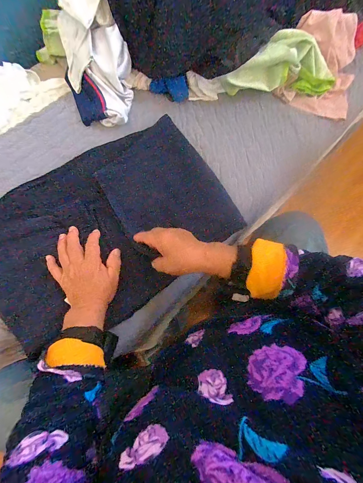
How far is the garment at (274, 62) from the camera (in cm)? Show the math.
Opposite edges: (219, 78), (335, 80)
Physical size ≈ 24.4 cm
Apparent size = √((335 − 219)² + (80 − 78)²) = 116 px
Focal length ≈ 230 px
Depth = focal length × physical size / apparent size = 230 × 24.4 / 116 = 48.4 cm
